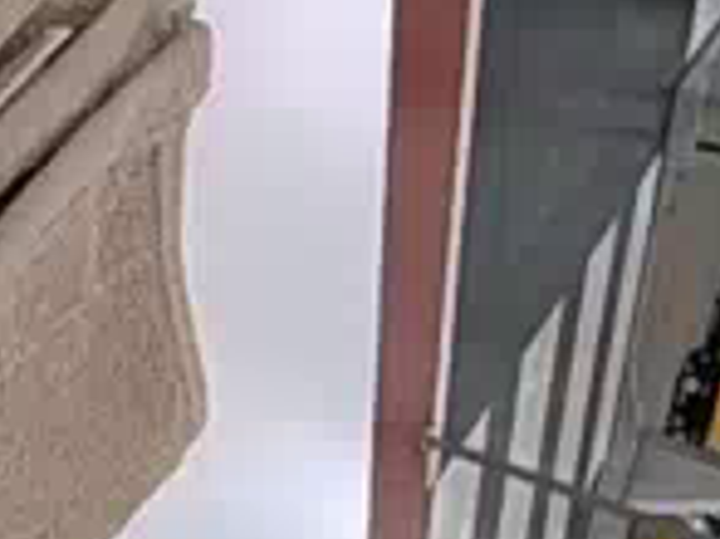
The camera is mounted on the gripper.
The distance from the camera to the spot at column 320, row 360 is 0.53 meters.
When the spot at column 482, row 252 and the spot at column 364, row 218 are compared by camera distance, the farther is the spot at column 482, row 252.
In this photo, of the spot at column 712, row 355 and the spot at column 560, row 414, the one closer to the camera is the spot at column 560, row 414.
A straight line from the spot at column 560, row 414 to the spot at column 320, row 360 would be 5.25 meters long.
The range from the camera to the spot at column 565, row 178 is 4.59 meters.
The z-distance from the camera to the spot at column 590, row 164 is 4.94 meters.
